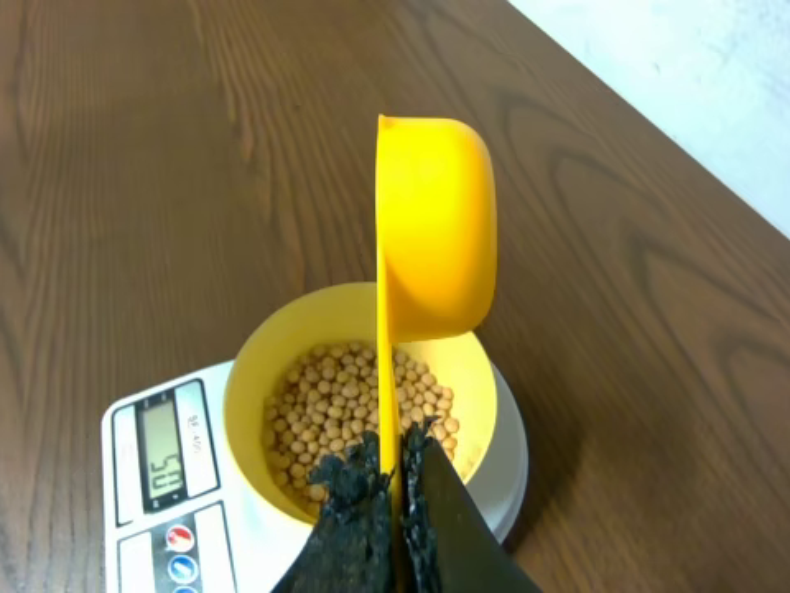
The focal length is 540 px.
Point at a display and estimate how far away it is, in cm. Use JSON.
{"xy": [163, 470], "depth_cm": 28.3}
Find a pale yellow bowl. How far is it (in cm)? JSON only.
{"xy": [328, 318], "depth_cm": 27.8}
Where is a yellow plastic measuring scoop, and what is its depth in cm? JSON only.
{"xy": [435, 183], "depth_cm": 12.8}
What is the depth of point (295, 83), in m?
0.532
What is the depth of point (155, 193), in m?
0.439
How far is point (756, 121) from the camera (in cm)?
38.9
